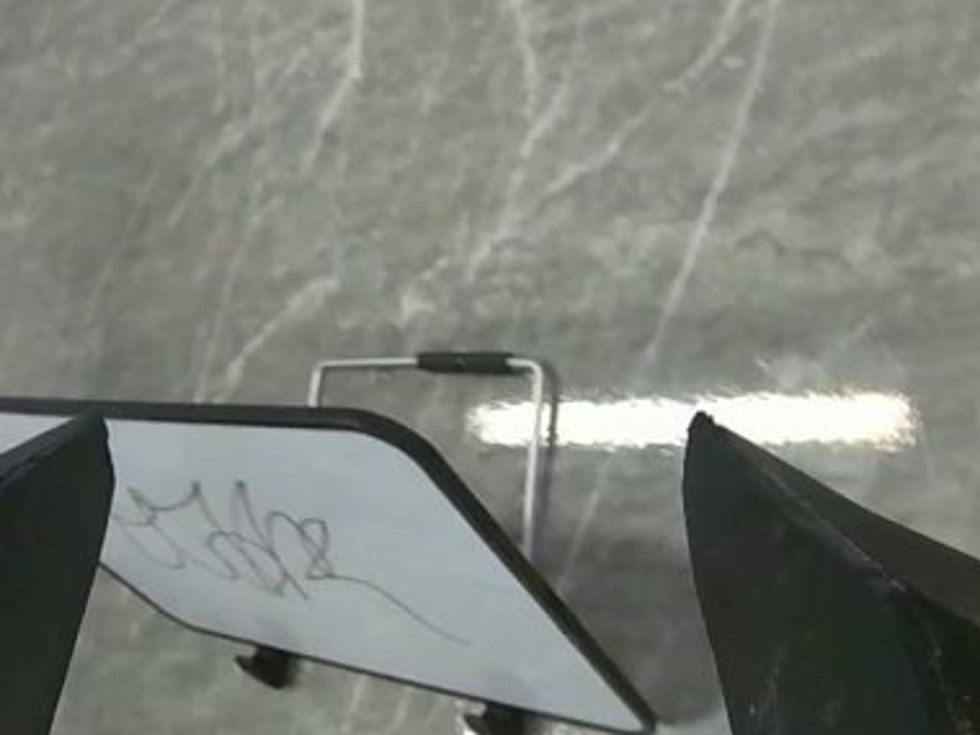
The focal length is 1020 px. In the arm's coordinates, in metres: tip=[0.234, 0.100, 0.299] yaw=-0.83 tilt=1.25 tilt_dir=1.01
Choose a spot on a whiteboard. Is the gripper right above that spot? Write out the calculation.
Whiteboard: pixel (313, 532)
Going straight down, the gripper lands at: (923, 544)
Offset right in the image ≈ -0.164 m
Offset up in the image ≈ 0.003 m
Image right, in the arm's axes = (cos(yaw), sin(yaw)) = (cos(-0.83), sin(-0.83)) = (0.675, -0.738)
Image up, in the arm's axes = (-sin(yaw), cos(yaw)) = (0.738, 0.675)
Move = offset right * image right + offset up * image up = -0.164 * (0.675, -0.738) + 0.003 * (0.738, 0.675) = (-0.108, 0.123) m
Target = tip + move = (0.234, 0.100) + (-0.108, 0.123) = (0.126, 0.223) m
Length of the move = sqrt((-0.108)^2 + 0.123^2) = 0.164 m
Lined up (within 0.02 m)? 0.164 >= 0.02, so no
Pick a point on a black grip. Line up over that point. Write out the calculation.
Black grip: pixel (434, 362)
Going straight down, the gripper lands at: (923, 544)
Offset right in the image ≈ -0.219 m
Offset up in the image ≈ 0.099 m
Image right, in the arm's axes = (cos(yaw), sin(yaw)) = (cos(-0.83), sin(-0.83)) = (0.675, -0.738)
Image up, in the arm's axes = (-sin(yaw), cos(yaw)) = (0.738, 0.675)
Move = offset right * image right + offset up * image up = -0.219 * (0.675, -0.738) + 0.099 * (0.738, 0.675) = (-0.075, 0.228) m
Target = tip + move = (0.234, 0.100) + (-0.075, 0.228) = (0.159, 0.328) m
Length of the move = sqrt((-0.075)^2 + 0.228^2) = 0.240 m
Already lined up (within 0.02 m)? 0.240 >= 0.02, so no
